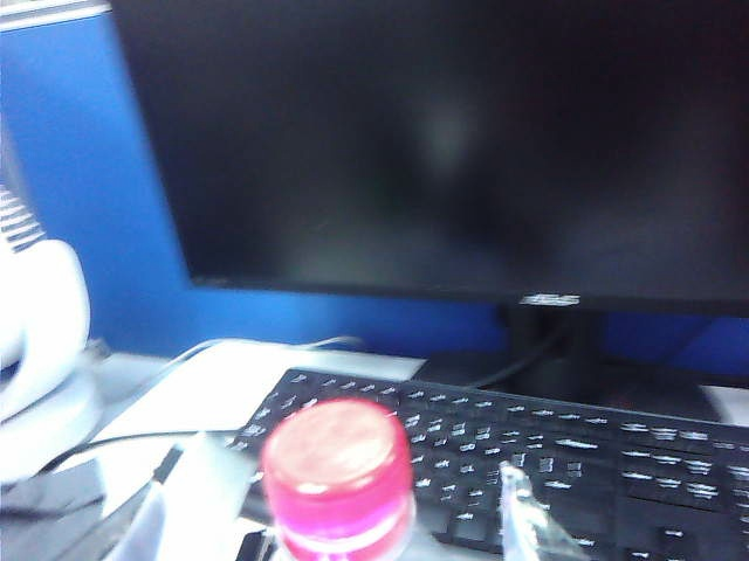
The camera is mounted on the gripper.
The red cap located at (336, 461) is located 1 inch from the end effector's fingertips.
